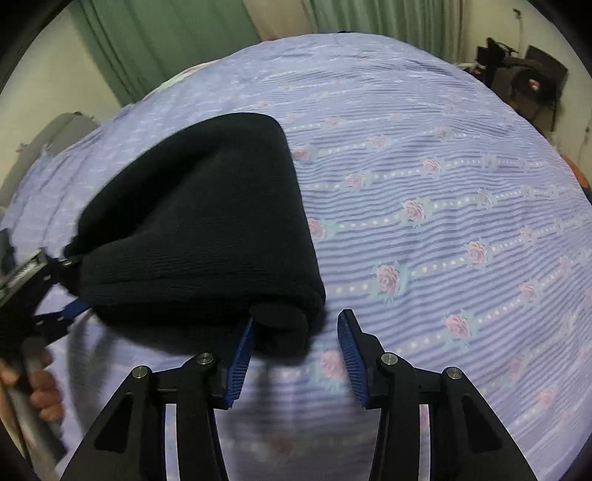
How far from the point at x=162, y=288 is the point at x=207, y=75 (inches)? 29.0 in
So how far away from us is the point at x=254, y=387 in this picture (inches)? 4.8 in
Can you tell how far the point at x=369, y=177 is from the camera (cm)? 18.1 cm
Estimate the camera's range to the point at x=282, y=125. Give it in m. 0.241 m
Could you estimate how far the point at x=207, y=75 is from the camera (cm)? 50.6 cm
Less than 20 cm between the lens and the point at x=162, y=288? Yes
